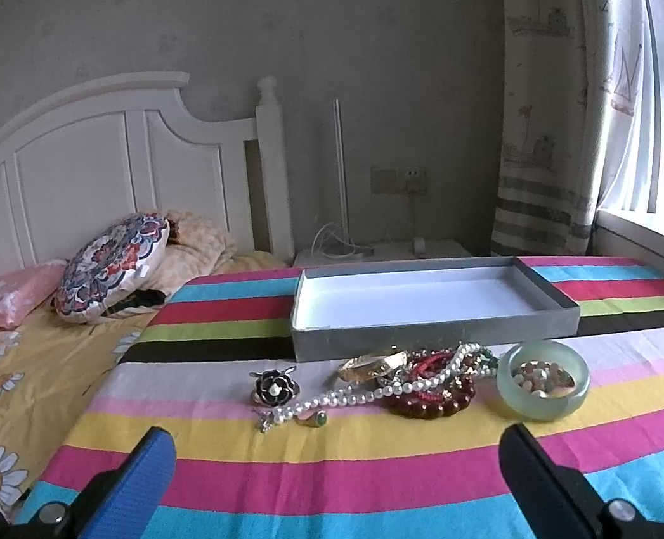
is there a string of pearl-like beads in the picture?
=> yes, there's a string of white pearl-like beads.
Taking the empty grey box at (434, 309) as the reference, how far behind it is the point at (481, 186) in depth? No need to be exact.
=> ~76 cm
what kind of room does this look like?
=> it looks like a bedroom, with a bed beside a cloth-covered surface.
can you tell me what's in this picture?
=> a pile of jewelry, including beads and bangles, lies in front of a shallow grey box on a colorful striped cloth, with a white headboard, cushions and a curtain behind and two gripper fingers at the bottom.
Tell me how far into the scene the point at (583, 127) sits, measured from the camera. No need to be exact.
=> ~71 cm
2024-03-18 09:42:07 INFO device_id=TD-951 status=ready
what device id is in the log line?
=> the device id is TD-951.
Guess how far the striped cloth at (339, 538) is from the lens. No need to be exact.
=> ~17 cm
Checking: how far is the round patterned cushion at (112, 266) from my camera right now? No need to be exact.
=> ~83 cm
